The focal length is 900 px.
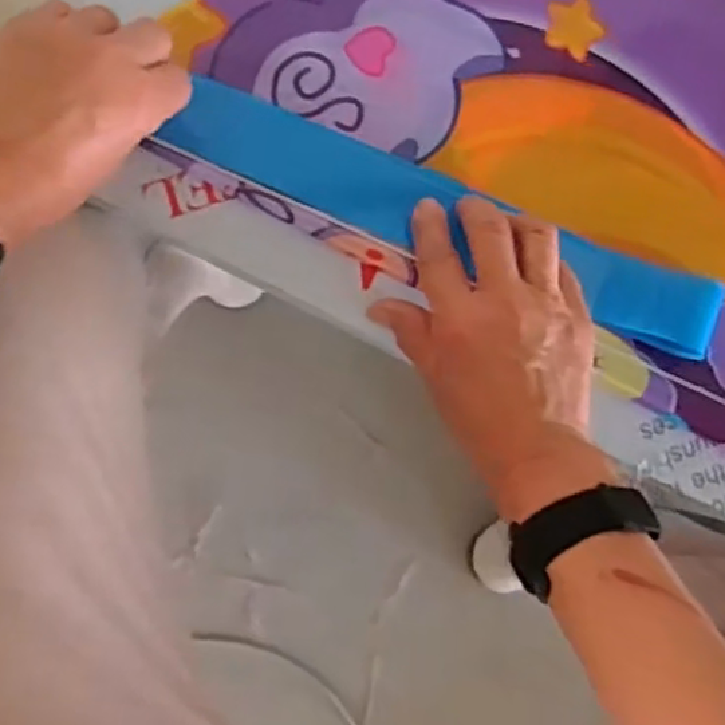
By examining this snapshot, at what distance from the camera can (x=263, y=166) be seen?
0.497 meters

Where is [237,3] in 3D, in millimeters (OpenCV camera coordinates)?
(-69, -199, 489)

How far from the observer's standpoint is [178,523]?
3.004 feet

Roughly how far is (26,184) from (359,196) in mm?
188

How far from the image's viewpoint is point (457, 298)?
0.439m

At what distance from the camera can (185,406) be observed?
920 millimetres

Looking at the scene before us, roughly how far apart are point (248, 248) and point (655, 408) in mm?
244

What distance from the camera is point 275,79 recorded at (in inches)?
19.43

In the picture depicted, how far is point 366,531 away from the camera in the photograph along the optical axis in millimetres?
949

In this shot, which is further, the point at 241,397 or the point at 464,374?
the point at 241,397

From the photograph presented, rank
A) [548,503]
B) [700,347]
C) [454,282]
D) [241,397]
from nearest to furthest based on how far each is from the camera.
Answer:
1. [548,503]
2. [454,282]
3. [700,347]
4. [241,397]

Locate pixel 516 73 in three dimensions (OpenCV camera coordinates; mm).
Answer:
(89, -168, 516)

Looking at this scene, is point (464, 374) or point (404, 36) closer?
point (464, 374)

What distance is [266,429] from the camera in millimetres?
945

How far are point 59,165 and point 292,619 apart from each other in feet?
2.122

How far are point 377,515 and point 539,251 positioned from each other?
0.544 metres

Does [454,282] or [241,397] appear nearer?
[454,282]

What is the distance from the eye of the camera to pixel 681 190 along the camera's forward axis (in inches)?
20.70

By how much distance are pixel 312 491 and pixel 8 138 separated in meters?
0.627

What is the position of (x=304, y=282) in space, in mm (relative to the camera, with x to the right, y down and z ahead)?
(-32, -45, 498)

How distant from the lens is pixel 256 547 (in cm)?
93.5

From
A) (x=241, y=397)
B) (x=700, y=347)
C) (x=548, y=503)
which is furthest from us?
(x=241, y=397)

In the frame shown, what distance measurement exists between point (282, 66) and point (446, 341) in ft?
0.603
